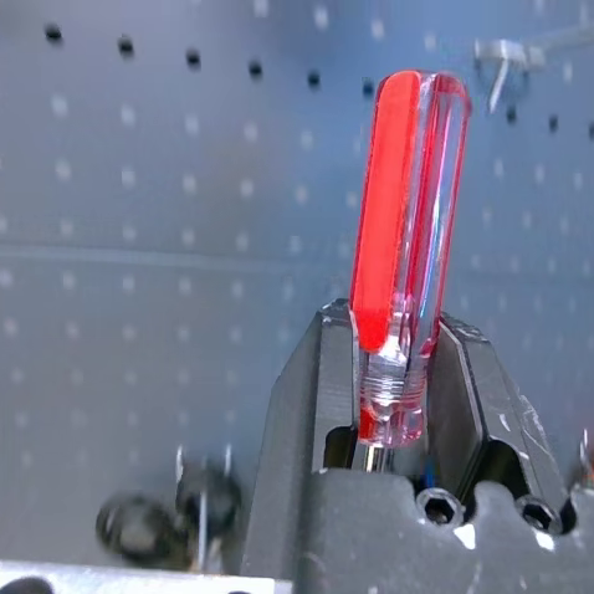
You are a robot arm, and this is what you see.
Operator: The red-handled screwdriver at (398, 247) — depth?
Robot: The distance between the lens and the red-handled screwdriver at (398, 247) is 4.4 in.
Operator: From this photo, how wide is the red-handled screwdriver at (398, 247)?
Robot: The red-handled screwdriver at (398, 247) has a width of 0.8 in.
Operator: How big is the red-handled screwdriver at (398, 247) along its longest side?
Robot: The maximum extent of the red-handled screwdriver at (398, 247) is roughly 3.4 in.
